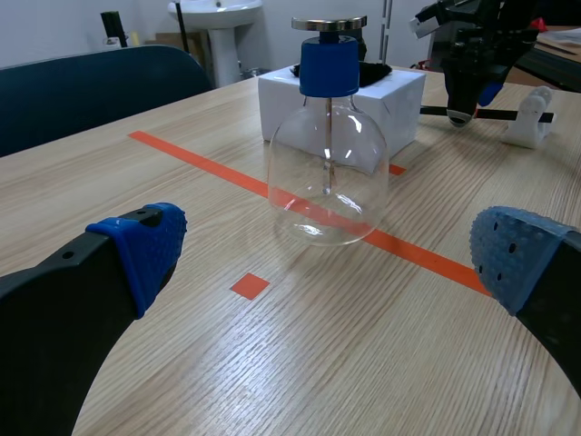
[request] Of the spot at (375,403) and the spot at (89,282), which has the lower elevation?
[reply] It's the spot at (375,403).
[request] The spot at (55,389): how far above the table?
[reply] Its height is 4.5 inches.
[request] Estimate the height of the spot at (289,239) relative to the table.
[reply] Its height is 0.0 inches.
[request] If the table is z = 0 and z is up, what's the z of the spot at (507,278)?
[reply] Its height is 4.5 inches.
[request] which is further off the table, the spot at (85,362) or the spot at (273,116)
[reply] The spot at (85,362) is higher.
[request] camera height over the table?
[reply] It's 7.1 inches up.
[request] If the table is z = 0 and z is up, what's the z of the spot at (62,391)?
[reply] It's 4.4 inches up.
